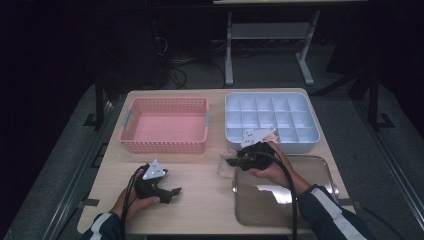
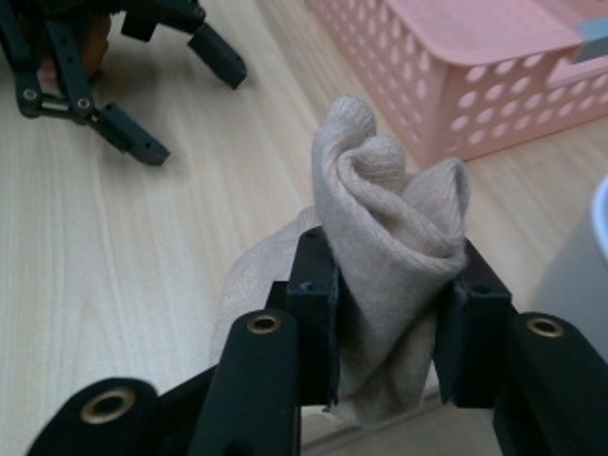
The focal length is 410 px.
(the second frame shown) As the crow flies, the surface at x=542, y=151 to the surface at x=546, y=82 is 2.1 inches.
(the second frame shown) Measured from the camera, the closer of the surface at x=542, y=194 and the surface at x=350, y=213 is the surface at x=350, y=213.
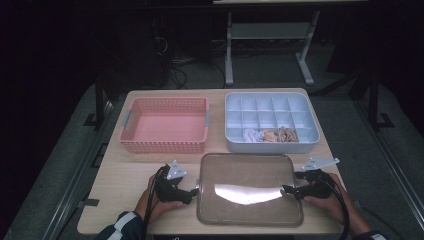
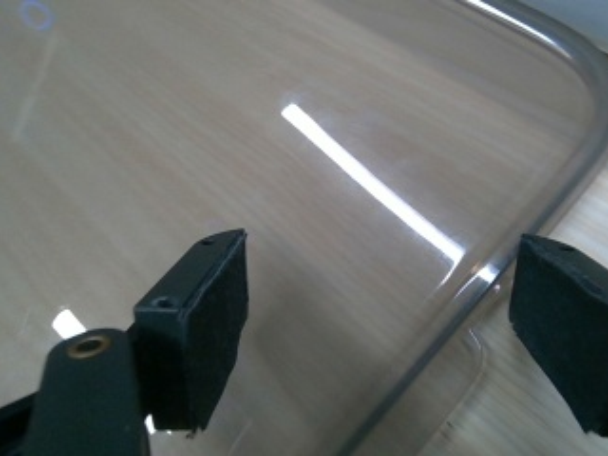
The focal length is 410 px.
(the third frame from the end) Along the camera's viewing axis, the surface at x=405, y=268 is 2.9 inches out.
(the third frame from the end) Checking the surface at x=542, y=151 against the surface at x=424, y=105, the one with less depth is the surface at x=424, y=105.
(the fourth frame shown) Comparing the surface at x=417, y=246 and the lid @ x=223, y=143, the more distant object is the lid @ x=223, y=143.
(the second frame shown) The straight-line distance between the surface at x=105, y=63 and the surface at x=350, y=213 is 12.8 inches.
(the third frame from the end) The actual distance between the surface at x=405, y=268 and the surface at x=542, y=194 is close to 7.4 inches.
